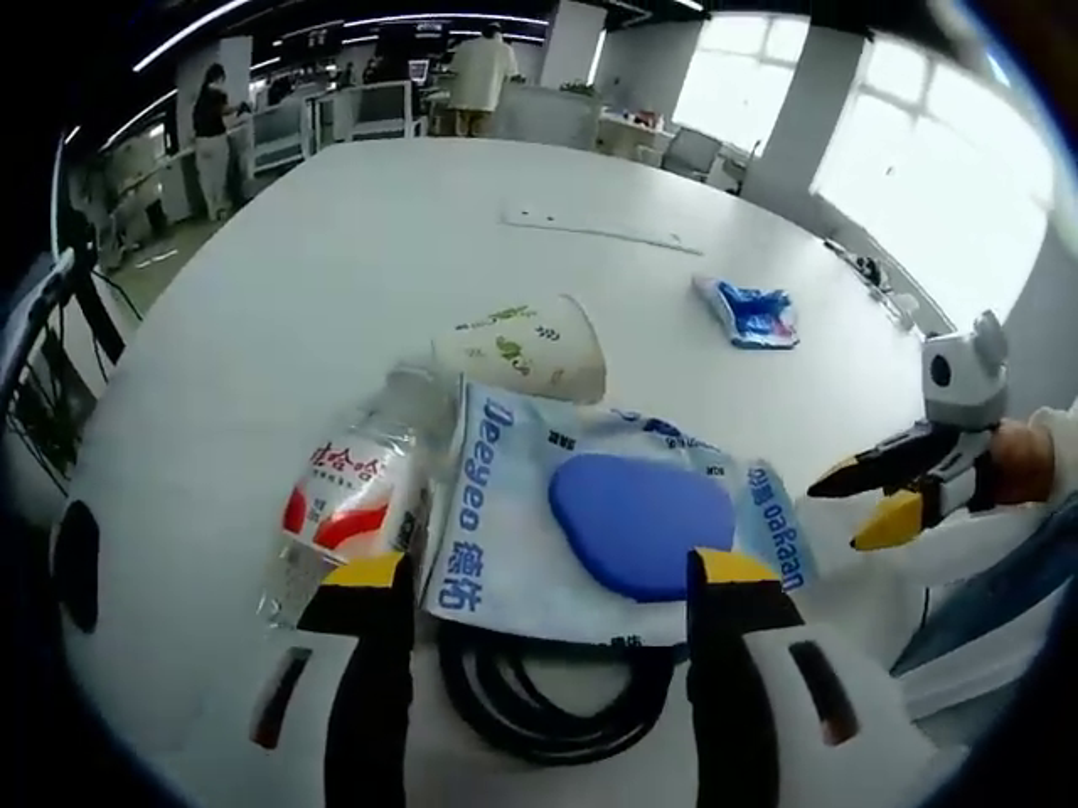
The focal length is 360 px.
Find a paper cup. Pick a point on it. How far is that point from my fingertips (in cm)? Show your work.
Where the fingertips would meet: pixel (544, 537), depth ≈ 12.4 cm
Paper cup: pixel (536, 349), depth ≈ 17.1 cm
Forward = object depth - fingertip depth = 17.1 - 12.4 = 4.7 cm
Right of the fingertips ≈ -0.4 cm
Down from the fingertips ≈ -7.5 cm
Total distance = √(forward² + right² + down²) = √(4.7² + (-0.4)² + (-7.5)²) = 8.9 cm
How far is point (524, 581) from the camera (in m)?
0.126
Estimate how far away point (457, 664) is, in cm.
11.4
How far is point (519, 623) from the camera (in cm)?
11.2
